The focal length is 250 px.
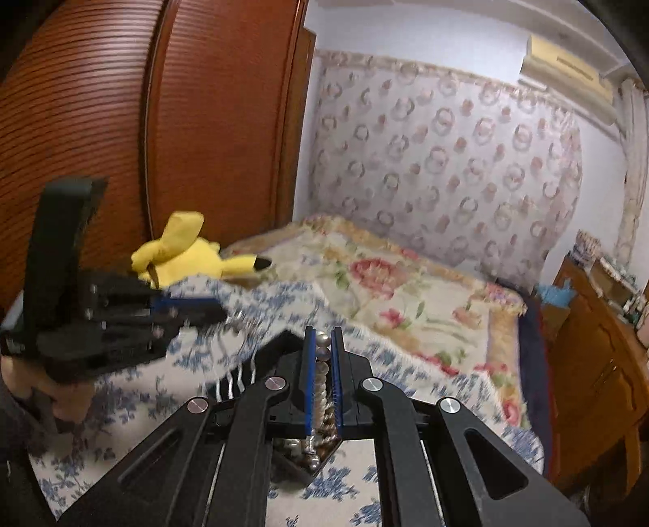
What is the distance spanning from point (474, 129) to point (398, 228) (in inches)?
41.82

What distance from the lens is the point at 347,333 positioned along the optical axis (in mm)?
734

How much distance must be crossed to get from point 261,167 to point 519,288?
206.5 cm

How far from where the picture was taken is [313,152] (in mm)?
2094

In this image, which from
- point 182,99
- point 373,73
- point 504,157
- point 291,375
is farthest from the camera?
point 373,73

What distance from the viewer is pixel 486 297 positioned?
40.41 inches

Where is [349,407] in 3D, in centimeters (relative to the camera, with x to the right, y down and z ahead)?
(0.9, 4.3, 7.2)

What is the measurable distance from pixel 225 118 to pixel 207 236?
521mm

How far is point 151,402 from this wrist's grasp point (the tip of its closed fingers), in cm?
25.8

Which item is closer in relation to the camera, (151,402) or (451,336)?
(151,402)

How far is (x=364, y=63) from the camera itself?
1.50 meters

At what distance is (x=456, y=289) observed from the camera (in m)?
1.07

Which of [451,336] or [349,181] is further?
[349,181]

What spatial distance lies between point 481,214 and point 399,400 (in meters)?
2.00

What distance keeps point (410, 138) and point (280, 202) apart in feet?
3.79

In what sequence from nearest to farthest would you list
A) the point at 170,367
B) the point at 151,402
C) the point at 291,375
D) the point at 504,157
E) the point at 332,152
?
the point at 291,375, the point at 151,402, the point at 170,367, the point at 504,157, the point at 332,152

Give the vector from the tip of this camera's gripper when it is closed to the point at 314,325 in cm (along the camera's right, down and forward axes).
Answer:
(-2.4, 11.1, 58.0)

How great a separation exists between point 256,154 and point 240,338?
1016mm

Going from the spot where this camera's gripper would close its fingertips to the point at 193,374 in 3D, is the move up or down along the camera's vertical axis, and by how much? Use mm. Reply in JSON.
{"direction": "down", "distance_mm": 93}

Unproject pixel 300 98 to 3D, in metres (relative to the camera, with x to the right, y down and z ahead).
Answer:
(-0.187, -1.472, 1.716)

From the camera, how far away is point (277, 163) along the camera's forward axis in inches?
48.34

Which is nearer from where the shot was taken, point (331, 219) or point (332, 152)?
point (331, 219)

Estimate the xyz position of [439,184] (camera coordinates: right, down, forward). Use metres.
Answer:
(0.892, -0.689, 1.689)

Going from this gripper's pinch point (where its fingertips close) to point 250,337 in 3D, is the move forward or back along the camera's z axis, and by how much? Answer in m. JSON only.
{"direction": "forward", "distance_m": 0.217}

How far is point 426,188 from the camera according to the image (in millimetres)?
1755

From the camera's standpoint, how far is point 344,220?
1444mm

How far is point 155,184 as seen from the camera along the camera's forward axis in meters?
0.69
